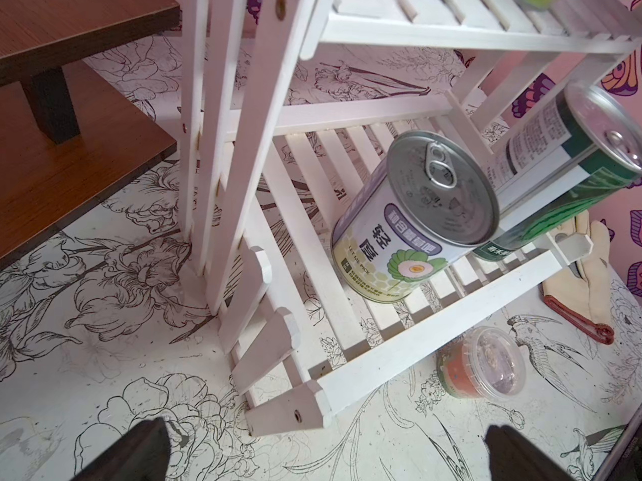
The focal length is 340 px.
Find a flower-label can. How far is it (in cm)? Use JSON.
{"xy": [422, 213], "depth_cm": 17.6}
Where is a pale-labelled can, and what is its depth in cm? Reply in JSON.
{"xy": [576, 152], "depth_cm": 20.9}
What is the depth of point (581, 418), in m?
0.433
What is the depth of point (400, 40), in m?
0.126
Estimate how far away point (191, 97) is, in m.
0.204
